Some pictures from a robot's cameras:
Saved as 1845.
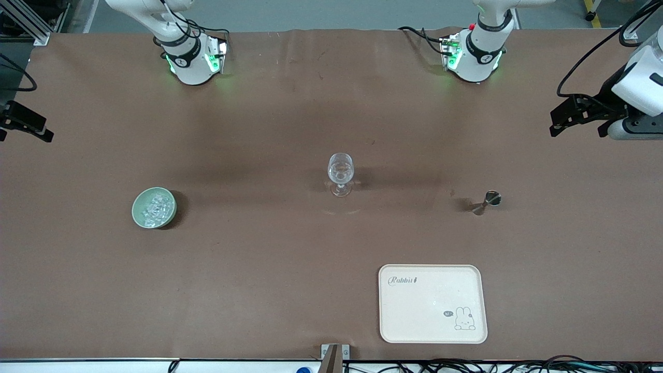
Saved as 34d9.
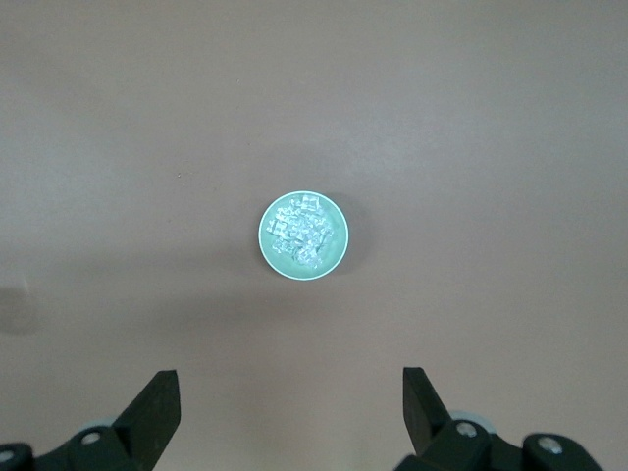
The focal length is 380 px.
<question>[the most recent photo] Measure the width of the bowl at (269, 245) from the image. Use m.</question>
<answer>0.137 m</answer>
